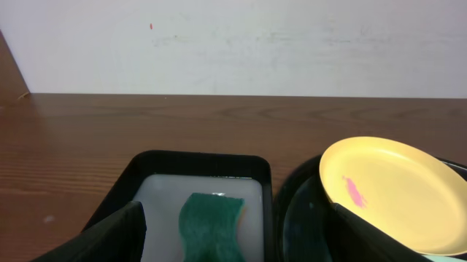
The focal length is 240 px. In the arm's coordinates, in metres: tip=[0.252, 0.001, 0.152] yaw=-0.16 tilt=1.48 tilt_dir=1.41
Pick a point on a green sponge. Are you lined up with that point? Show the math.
Green sponge: pixel (209, 213)
Spot straight below the gripper: below the image
Offset right in the image ≈ -0.024 m
Offset up in the image ≈ 0.109 m
Image right, in the arm's axes = (cos(yaw), sin(yaw)) = (cos(-0.16), sin(-0.16)) = (0.987, -0.159)
Image up, in the arm's axes = (-sin(yaw), cos(yaw)) = (0.159, 0.987)
Move = offset right × image right + offset up × image up = -0.024 × (0.987, -0.159) + 0.109 × (0.159, 0.987) = (-0.006, 0.111) m
Target = tip + move = (0.252, 0.001) + (-0.006, 0.111) = (0.246, 0.112) m
Distance to move = √((-0.006)² + 0.111²) = 0.111 m
Lined up (within 0.02 m)? 0.111 ≥ 0.02, so no
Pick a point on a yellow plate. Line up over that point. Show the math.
Yellow plate: pixel (384, 179)
Spot straight below the gripper: below the image
Offset right in the image ≈ 0.215 m
Offset up in the image ≈ 0.184 m
Image right, in the arm's axes = (cos(yaw), sin(yaw)) = (cos(-0.16), sin(-0.16)) = (0.987, -0.159)
Image up, in the arm's axes = (-sin(yaw), cos(yaw)) = (0.159, 0.987)
Move = offset right × image right + offset up × image up = 0.215 × (0.987, -0.159) + 0.184 × (0.159, 0.987) = (0.241, 0.147) m
Target = tip + move = (0.252, 0.001) + (0.241, 0.147) = (0.493, 0.148) m
Distance to move = √(0.241² + 0.147²) = 0.282 m
Lined up before the move (within 0.02 m)? 0.282 ≥ 0.02, so no
